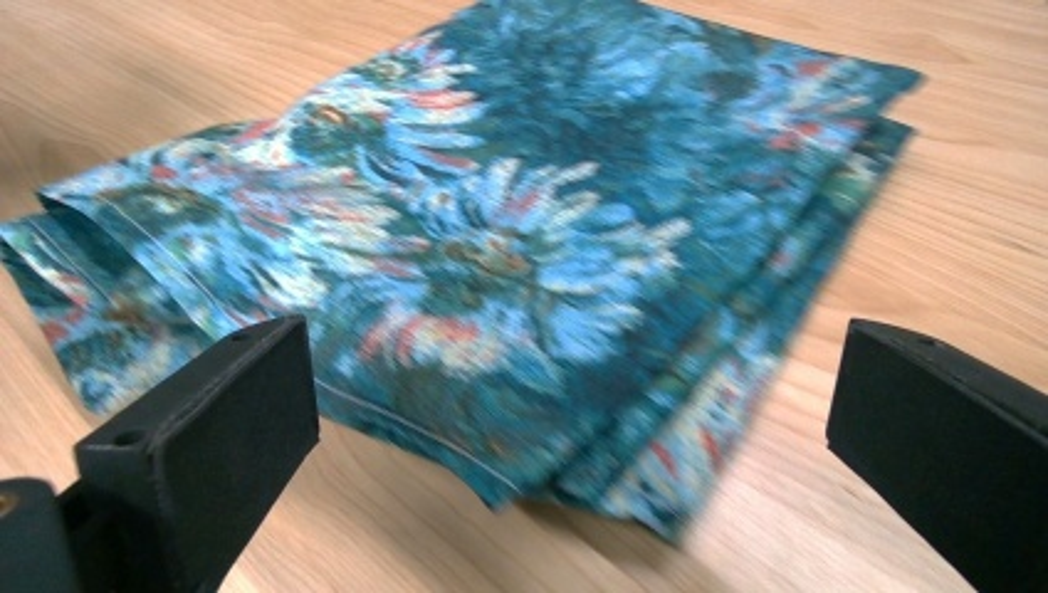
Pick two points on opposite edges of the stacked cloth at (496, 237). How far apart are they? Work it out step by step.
Actual size ≈ 22.6 cm
Edges: (133, 155), (810, 309)
Apparent size = sqrt((810 - 133)^2 + (309 - 155)^2) = 694 px
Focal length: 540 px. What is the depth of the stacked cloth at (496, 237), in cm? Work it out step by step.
Distance = focal length * actual size / apparent size = 540 * 22.6 / 694 = 17.6 cm
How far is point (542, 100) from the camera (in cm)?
21.9
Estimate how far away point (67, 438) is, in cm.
15.0
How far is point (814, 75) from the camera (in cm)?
19.3
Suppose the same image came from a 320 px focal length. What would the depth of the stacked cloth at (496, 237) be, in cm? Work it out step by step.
Distance = focal length * actual size / apparent size = 320 * 22.6 / 694 = 10.4 cm
